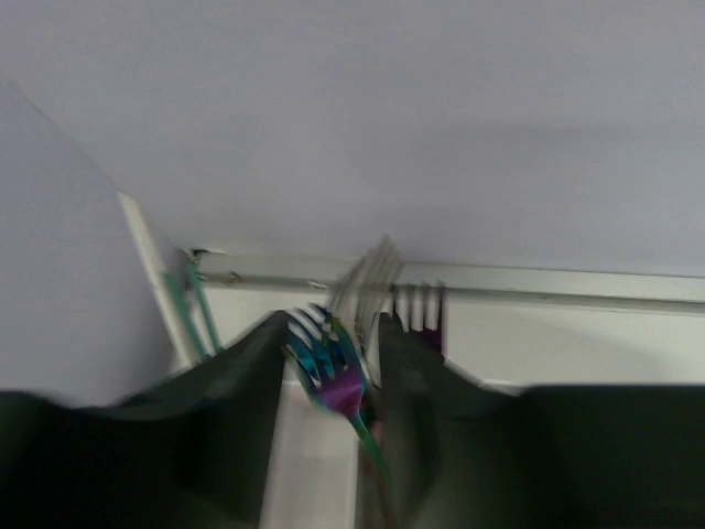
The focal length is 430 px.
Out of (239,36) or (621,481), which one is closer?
(621,481)

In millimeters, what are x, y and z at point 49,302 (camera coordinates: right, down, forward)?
(-186, 19, 264)

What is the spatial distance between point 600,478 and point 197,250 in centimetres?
39.9

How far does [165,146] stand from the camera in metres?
0.263

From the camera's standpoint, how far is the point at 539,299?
33.7cm

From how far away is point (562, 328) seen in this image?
1.048 feet

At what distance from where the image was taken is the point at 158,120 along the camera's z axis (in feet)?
0.794

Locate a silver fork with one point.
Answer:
(372, 278)

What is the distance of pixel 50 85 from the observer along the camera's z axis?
0.226 metres

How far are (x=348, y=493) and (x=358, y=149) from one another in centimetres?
22.2

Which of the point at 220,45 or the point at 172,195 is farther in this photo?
the point at 172,195

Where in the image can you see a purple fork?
(425, 311)

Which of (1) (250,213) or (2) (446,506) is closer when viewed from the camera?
(2) (446,506)

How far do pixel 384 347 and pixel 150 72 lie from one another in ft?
0.609

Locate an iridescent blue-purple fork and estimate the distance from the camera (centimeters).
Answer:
[331, 364], 16.2 centimeters

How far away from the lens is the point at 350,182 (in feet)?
0.903

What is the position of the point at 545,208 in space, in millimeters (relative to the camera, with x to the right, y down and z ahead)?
(127, -40, 275)

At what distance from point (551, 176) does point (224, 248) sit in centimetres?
27.1

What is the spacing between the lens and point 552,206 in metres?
0.271

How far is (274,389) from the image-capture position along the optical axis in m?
0.123
